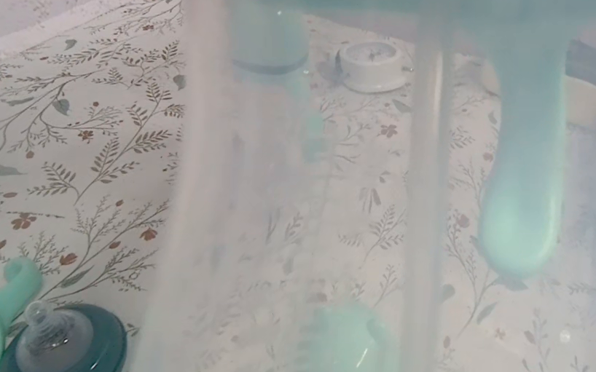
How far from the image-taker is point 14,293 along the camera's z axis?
1.240 feet

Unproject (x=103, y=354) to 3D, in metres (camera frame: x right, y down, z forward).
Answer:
(-0.110, 0.092, 0.324)

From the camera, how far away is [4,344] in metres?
0.341

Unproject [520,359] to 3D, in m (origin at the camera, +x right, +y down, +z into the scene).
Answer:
(0.137, 0.100, 0.286)

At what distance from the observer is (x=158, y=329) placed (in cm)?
34.2

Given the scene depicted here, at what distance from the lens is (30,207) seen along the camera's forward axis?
44.4cm

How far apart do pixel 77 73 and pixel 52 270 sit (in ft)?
0.871

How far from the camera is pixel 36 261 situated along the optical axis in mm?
405

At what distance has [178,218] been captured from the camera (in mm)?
390

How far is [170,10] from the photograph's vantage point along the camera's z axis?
2.317ft

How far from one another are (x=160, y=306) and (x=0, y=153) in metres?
0.245

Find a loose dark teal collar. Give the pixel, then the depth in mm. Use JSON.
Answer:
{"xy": [64, 365], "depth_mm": 309}

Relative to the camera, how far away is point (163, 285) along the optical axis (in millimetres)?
364
